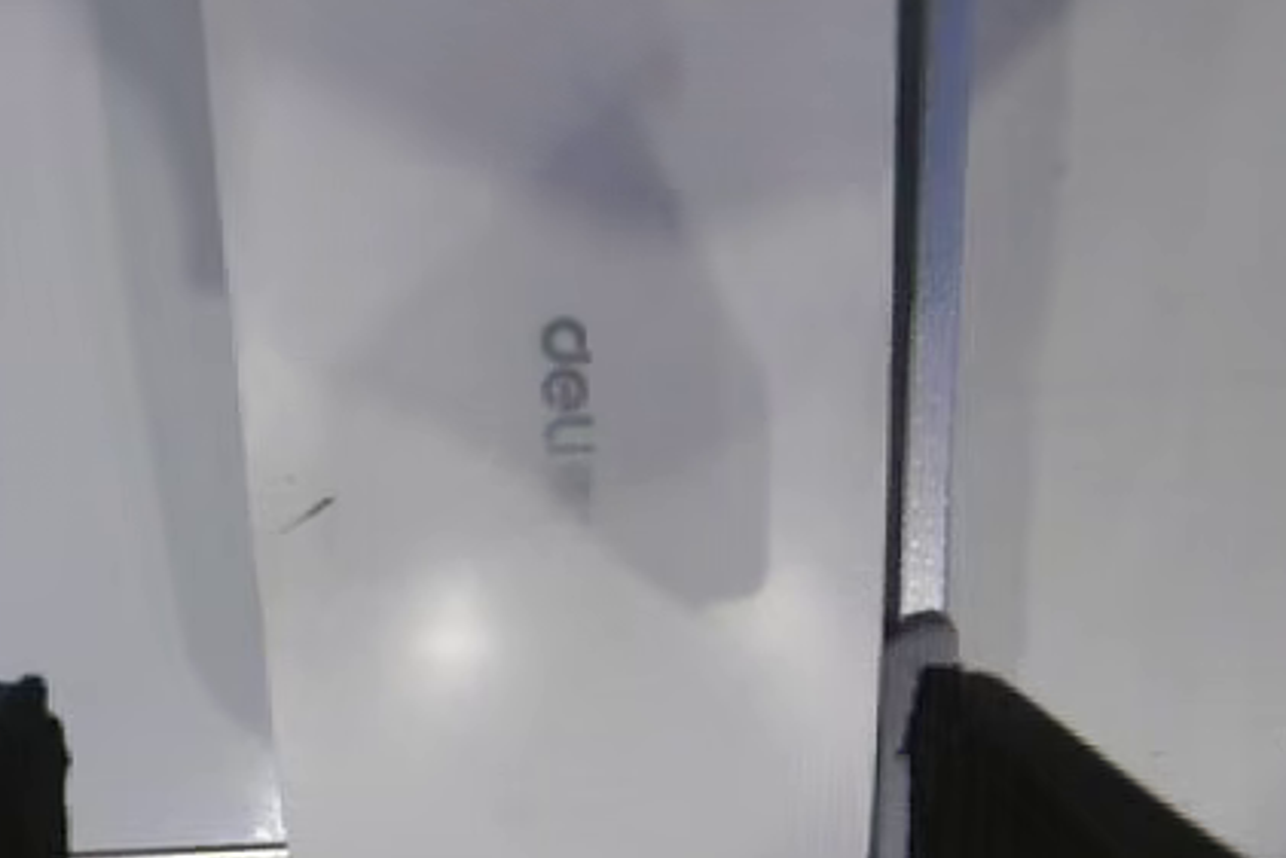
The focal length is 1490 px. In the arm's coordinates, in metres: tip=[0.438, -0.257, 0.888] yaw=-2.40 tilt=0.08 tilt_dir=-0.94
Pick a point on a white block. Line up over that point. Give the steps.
White block: at (551, 328)
Going straight down, the gripper lands at: (472, 599)
Offset right in the image ≈ 0.008 m
Offset up in the image ≈ 0.028 m
Image right, in the arm's axes = (cos(yaw), sin(yaw)) = (cos(-2.40), sin(-2.40)) = (-0.737, -0.675)
Image up, in the arm's axes = (-sin(yaw), cos(yaw)) = (0.675, -0.737)
Move = offset right * image right + offset up * image up = 0.008 * (-0.737, -0.675) + 0.028 * (0.675, -0.737) = (0.013, -0.026) m
Goal = tip + move = (0.438, -0.257) + (0.013, -0.026) = (0.451, -0.283) m
Distance to move = sqrt(0.013^2 + (-0.026)^2) = 0.029 m
Lined up already (within 0.02 m)? 0.029 >= 0.02, so no
